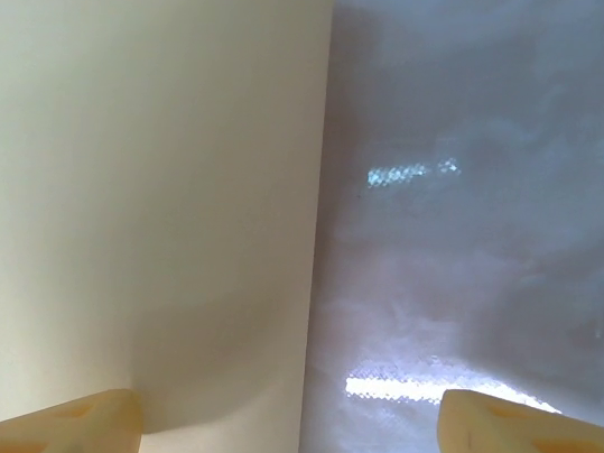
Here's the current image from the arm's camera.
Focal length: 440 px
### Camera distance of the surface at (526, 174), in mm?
That's 91 mm.

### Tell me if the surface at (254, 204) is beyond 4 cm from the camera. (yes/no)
yes

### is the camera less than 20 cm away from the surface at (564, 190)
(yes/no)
yes

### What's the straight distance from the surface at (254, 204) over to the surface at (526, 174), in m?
The distance is about 0.059 m.

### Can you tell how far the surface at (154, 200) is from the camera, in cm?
I'd say 10.0 cm.

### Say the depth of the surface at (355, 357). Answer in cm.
It's about 11.5 cm away.

